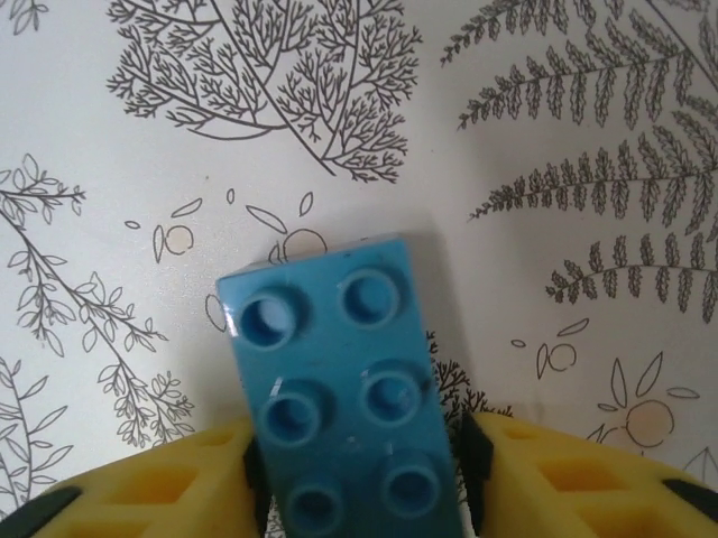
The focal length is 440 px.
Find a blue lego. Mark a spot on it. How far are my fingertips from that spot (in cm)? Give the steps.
Where the fingertips would meet: at (367, 435), depth: about 9.3 cm
Blue lego: at (328, 333), depth: about 7.4 cm
Ahead = object depth - fingertip depth = 7.4 - 9.3 = -1.9 cm
Right of the fingertips: about -0.7 cm
Down from the fingertips: about -2.5 cm
Straight-line distance = sqrt(ahead^2 + right^2 + down^2) = sqrt((-1.9)^2 + (-0.7)^2 + (-2.5)^2) = 3.2 cm
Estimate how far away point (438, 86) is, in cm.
8.5
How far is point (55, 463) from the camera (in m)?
0.094
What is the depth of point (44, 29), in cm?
8.3
